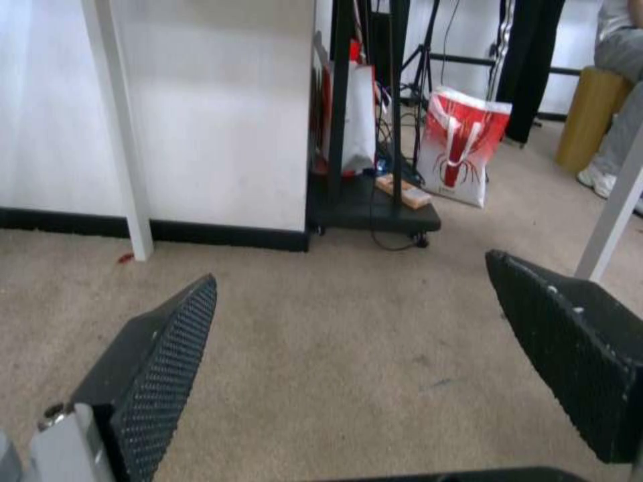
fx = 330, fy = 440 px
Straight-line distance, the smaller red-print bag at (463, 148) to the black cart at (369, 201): 46 cm.
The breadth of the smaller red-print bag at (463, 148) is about 27 cm.
